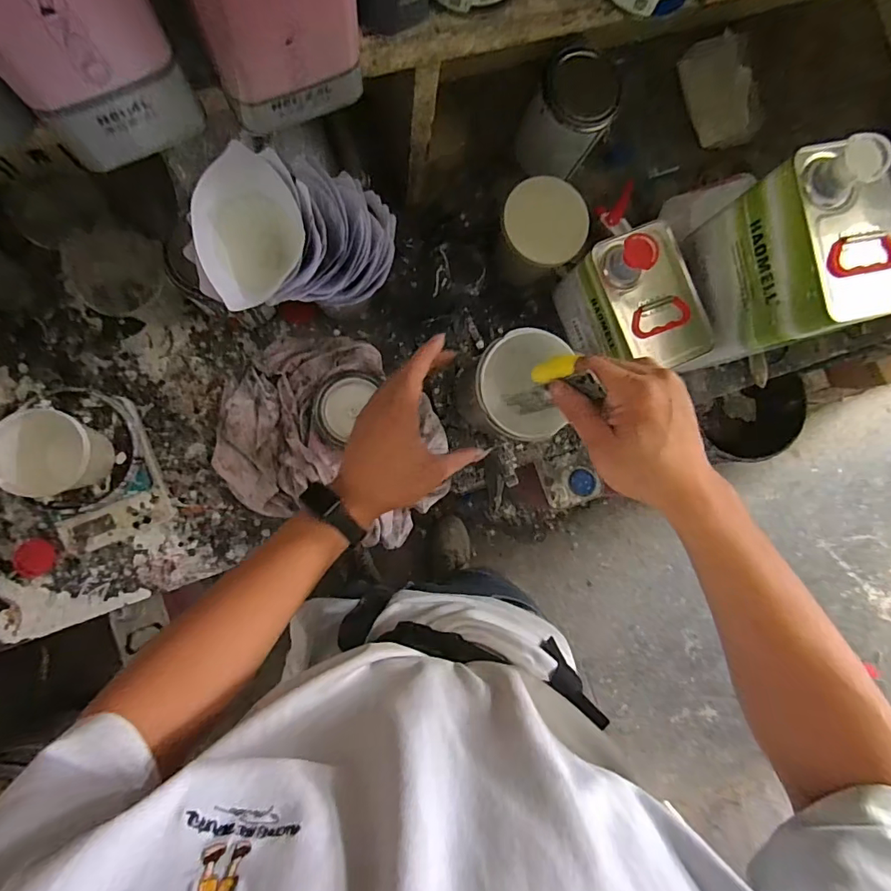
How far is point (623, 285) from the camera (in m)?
0.575
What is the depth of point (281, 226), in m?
0.469
